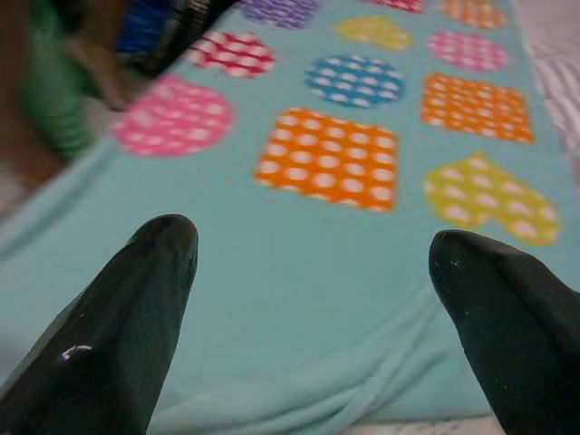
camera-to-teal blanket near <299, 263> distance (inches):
11.3
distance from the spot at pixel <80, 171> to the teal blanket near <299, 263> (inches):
8.4
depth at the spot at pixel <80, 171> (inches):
12.9
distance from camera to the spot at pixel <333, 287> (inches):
10.8
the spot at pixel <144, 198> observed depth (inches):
12.4
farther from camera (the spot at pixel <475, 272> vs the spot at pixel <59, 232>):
spot at pixel <59, 232>
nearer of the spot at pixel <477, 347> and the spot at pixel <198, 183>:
spot at pixel <477, 347>
